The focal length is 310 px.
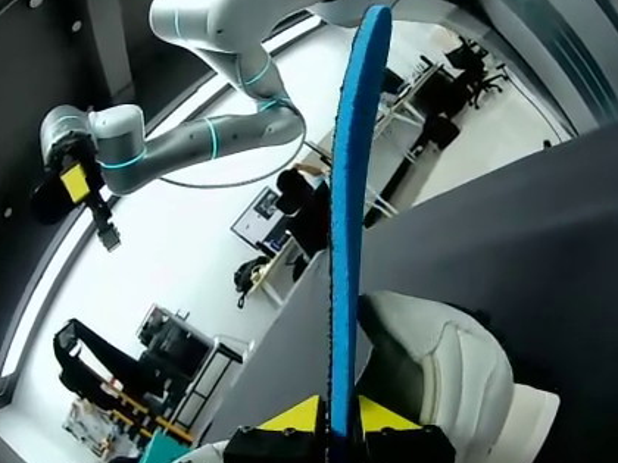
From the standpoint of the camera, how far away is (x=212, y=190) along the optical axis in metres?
3.15

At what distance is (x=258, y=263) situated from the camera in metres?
2.90

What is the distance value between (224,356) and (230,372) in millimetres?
178

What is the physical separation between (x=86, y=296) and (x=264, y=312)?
1.93m

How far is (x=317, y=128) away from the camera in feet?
12.09

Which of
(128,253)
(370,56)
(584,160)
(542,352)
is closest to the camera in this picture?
(370,56)

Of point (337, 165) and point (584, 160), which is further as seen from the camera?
point (584, 160)

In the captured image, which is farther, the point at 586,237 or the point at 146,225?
the point at 146,225

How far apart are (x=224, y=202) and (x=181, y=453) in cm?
283.9

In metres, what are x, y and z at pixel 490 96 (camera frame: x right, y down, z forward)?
(2.154, -1.779, 3.116)

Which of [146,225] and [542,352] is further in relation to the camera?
[146,225]

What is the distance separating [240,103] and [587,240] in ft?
12.46

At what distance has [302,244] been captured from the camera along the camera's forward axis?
2198mm

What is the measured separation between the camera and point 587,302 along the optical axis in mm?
133

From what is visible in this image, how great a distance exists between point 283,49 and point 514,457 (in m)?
4.68

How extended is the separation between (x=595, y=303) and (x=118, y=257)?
3.36m

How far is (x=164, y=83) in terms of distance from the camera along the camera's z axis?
2.89m

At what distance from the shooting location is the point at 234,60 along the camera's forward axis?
537mm

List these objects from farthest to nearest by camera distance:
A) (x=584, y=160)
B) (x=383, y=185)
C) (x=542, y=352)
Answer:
(x=383, y=185) → (x=584, y=160) → (x=542, y=352)

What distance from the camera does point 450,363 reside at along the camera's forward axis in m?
0.11

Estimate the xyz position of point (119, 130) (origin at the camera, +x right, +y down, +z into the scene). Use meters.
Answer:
(-0.348, -0.198, 0.476)

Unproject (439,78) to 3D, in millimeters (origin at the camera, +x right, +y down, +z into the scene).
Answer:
(1717, -2206, 3692)

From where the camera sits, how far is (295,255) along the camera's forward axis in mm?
2710
